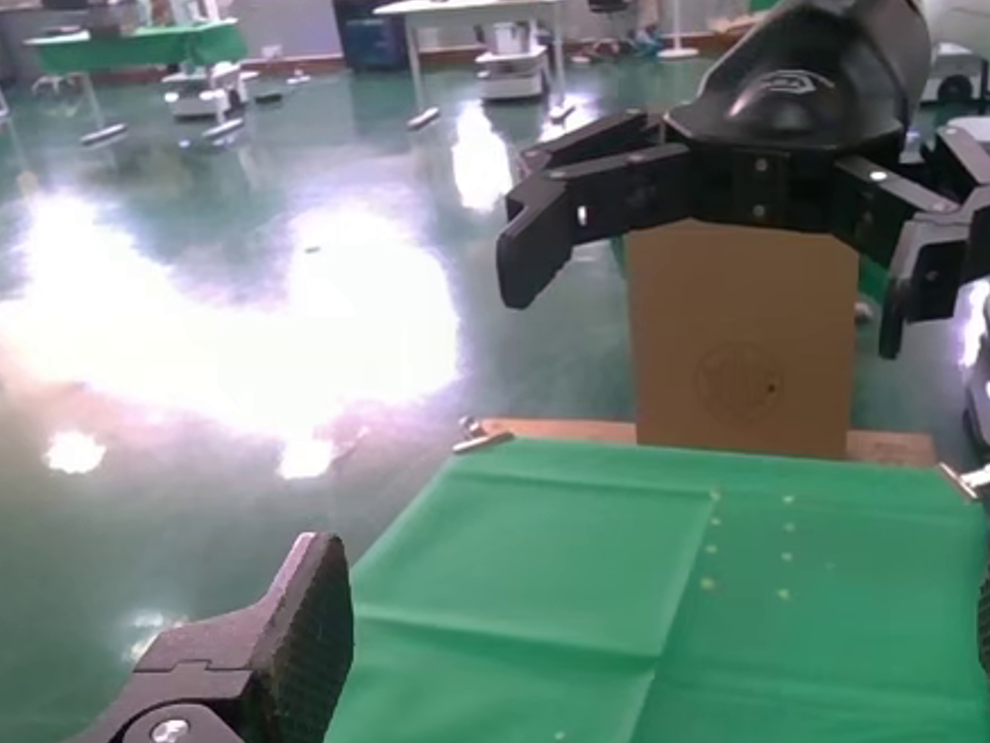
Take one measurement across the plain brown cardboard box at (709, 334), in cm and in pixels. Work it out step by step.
Real size ~ 38.9 cm
Opposite edges: (630, 328), (856, 347)
Size in the image = sqrt((856 - 630)**2 + (347 - 328)**2) = 227 px
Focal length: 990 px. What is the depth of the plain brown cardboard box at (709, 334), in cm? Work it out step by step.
Depth = focal length * real size / size in the image = 990 * 38.9 / 227 = 169.7 cm
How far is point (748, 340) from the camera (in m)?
1.701
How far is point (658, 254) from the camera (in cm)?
163.5
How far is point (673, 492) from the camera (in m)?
1.052
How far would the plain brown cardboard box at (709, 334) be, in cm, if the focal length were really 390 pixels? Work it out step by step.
Depth = focal length * real size / size in the image = 390 * 38.9 / 227 = 66.8 cm
